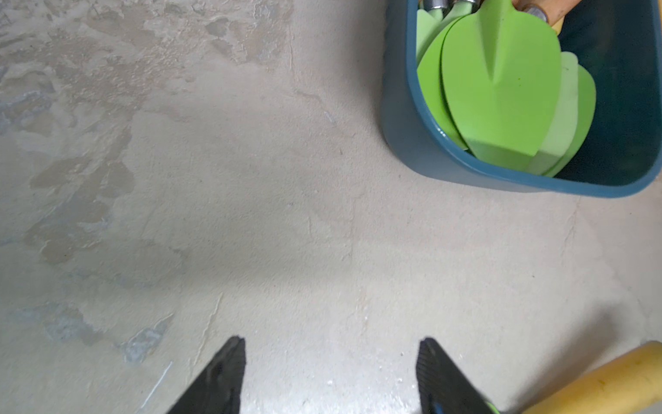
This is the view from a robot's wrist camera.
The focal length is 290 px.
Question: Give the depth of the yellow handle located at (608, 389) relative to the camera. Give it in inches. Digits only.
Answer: 7.1

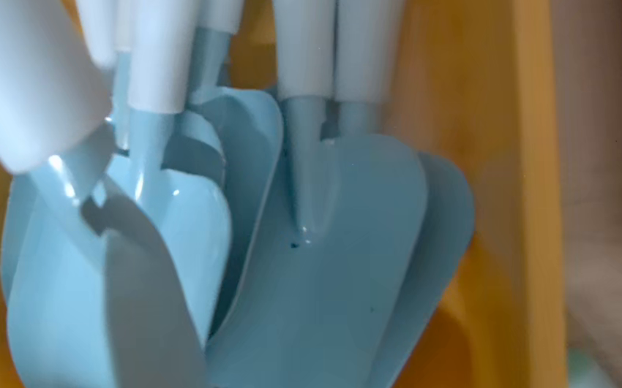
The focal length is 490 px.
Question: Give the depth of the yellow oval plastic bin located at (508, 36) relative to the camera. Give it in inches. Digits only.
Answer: 4.3

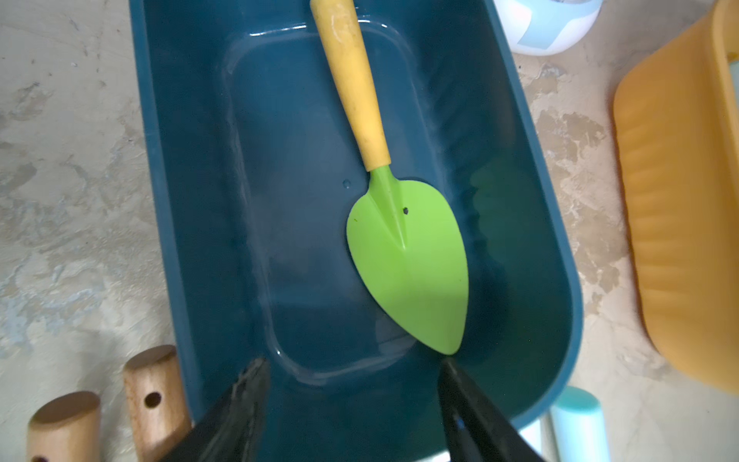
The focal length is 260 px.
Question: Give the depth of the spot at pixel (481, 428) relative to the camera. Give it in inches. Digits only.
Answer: 2.6

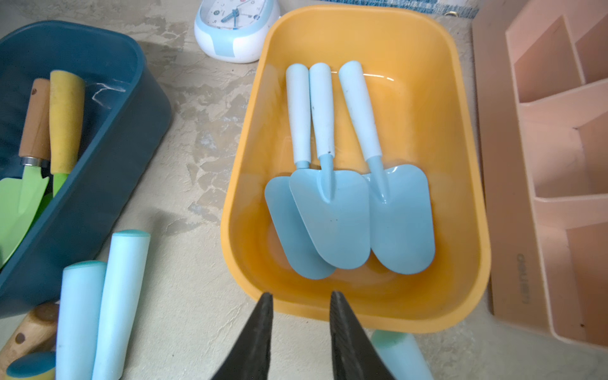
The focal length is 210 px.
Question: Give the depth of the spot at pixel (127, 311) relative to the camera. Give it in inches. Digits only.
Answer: 6.6

